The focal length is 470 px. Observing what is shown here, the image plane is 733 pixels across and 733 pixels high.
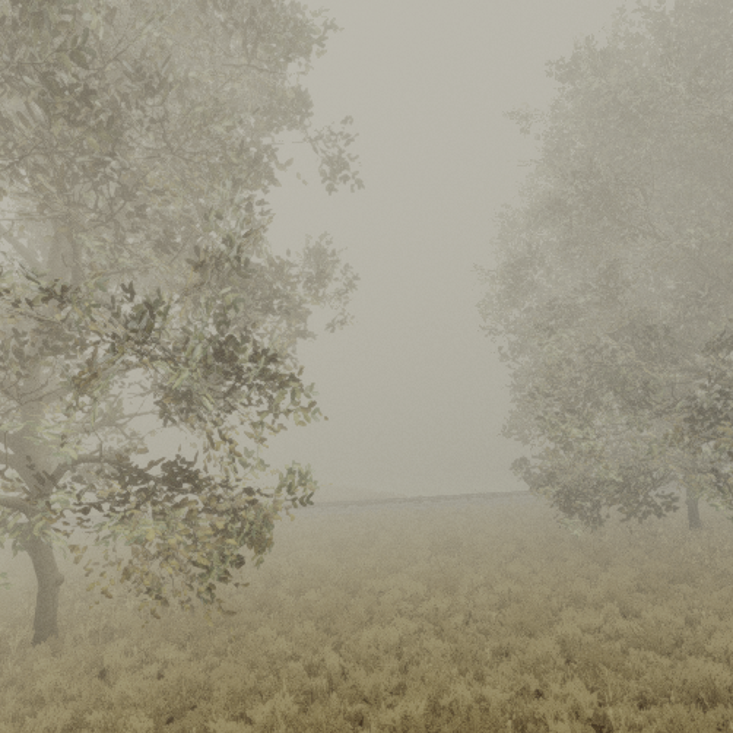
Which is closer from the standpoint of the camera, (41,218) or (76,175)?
(41,218)

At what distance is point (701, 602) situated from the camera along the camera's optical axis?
1056 cm

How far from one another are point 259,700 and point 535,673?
449cm

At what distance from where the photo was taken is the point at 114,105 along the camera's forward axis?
6567 mm

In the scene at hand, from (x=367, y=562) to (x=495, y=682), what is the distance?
25.3 ft

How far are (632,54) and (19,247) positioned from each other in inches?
644

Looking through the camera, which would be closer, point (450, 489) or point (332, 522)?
point (332, 522)

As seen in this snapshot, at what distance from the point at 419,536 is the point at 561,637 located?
35.6 feet

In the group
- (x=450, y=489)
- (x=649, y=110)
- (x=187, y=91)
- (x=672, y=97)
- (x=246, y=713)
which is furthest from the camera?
(x=450, y=489)

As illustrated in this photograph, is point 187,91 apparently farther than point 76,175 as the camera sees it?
Yes

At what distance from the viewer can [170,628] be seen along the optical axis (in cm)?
874

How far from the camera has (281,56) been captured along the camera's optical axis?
7990 millimetres

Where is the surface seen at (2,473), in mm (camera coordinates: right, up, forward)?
(-5869, -1744, 7056)

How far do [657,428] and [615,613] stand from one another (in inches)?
612

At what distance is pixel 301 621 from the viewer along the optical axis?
9853mm

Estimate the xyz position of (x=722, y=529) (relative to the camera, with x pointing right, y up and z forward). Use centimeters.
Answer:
(1277, -598, 1726)

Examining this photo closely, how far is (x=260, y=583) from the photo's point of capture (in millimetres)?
13012

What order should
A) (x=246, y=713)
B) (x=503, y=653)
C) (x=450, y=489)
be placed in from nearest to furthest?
(x=246, y=713) < (x=503, y=653) < (x=450, y=489)

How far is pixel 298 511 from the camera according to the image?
27.8 meters

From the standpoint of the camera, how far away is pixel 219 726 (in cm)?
595

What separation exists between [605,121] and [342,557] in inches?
608

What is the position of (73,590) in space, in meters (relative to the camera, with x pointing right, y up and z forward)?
(-7.76, -5.96, 11.49)

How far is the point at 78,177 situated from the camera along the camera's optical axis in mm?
7377
